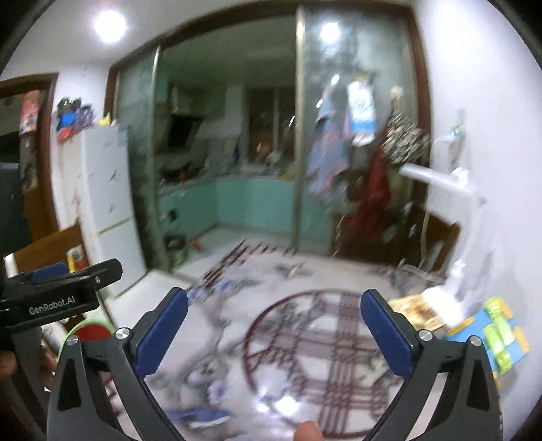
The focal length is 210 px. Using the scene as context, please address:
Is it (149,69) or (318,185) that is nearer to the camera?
(318,185)

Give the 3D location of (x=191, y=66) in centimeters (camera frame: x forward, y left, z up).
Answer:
(192.4, 101.5, 207.4)

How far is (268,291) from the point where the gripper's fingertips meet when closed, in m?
0.480

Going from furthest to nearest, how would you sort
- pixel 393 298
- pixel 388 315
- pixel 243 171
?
pixel 243 171, pixel 393 298, pixel 388 315

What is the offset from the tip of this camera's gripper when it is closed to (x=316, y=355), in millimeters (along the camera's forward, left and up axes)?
(248, -94, -229)

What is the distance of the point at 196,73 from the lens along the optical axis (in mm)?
2170

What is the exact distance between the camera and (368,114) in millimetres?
882

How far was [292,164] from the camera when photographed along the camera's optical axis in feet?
10.421

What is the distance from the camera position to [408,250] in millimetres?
953

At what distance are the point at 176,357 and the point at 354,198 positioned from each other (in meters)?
1.106

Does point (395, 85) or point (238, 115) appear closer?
point (395, 85)

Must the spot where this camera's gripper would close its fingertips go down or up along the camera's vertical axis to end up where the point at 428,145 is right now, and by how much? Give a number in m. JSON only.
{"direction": "up", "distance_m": 0.467}

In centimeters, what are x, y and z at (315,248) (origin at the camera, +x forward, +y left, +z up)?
(139.8, -30.3, -13.1)

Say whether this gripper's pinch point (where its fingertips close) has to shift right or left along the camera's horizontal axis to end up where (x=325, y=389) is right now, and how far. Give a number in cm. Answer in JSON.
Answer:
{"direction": "right", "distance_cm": 10.0}

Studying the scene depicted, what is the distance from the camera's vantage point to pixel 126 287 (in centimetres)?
157.4

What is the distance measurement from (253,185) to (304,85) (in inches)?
73.70

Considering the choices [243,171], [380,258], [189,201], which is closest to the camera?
[380,258]

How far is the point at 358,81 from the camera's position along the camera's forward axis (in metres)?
0.909

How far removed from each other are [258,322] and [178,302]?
41.6 centimetres

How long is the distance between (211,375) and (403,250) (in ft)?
3.632

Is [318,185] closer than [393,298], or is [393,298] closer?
[393,298]

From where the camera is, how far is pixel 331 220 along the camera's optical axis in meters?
1.264

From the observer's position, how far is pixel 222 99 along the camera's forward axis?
2972 mm

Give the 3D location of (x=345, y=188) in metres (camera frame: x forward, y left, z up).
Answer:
(1.142, -0.426, 0.238)

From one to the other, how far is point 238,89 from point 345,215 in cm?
298.8

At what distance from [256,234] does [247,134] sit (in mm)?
1639

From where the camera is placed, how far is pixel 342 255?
127.5 centimetres
